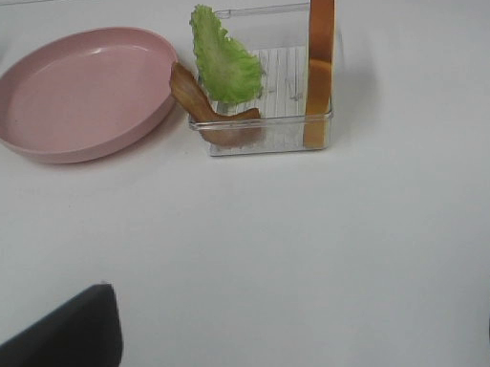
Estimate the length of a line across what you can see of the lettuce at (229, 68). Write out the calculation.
True size ≈ 10.0 cm
Edge pixels: (216, 17), (238, 102)
Size in the image = √((238 - 216)² + (102 - 17)²) = 88 px
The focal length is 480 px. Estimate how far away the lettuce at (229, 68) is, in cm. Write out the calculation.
Depth = focal length × true size / size in the image = 480 × 10.0 / 88 = 54.5 cm
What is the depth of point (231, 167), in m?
0.45
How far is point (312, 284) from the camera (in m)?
0.37
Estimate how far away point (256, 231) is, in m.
0.41
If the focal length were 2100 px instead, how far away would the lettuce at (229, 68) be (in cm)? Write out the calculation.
Depth = focal length × true size / size in the image = 2100 × 10.0 / 88 = 238.6 cm
